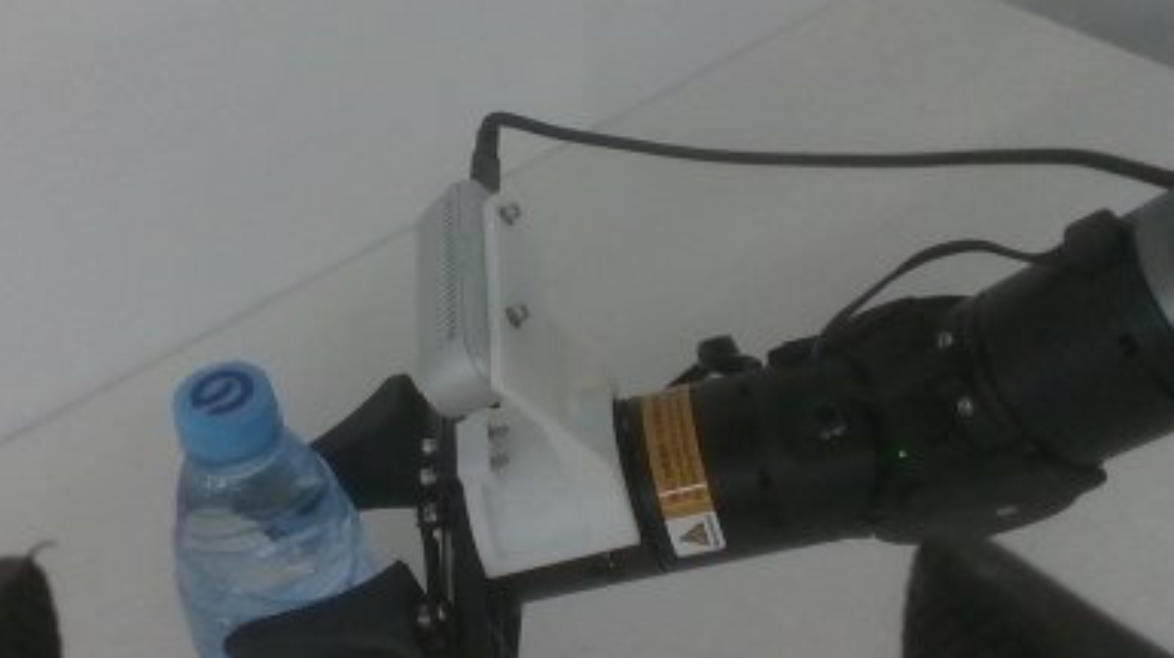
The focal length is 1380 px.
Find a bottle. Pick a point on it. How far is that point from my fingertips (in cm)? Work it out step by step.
Where the fingertips would meet: pixel (494, 632), depth ≈ 11.9 cm
Bottle: pixel (269, 546), depth ≈ 43.6 cm
Ahead = object depth − fingertip depth = 43.6 − 11.9 = 31.7 cm
Right of the fingertips ≈ -6.1 cm
Down from the fingertips ≈ 4.9 cm
Straight-line distance = √(ahead² + right² + down²) = √(31.7² + (-6.1)² + 4.9²) = 32.7 cm
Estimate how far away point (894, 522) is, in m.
0.38
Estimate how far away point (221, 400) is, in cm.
42.1
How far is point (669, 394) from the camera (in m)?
0.41
